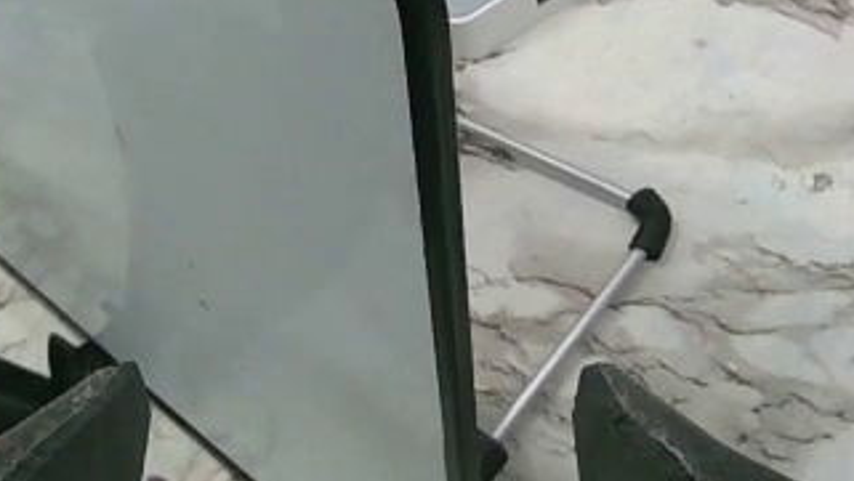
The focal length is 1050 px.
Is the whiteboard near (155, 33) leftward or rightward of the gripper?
left
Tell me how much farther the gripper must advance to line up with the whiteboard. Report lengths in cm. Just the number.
9.1
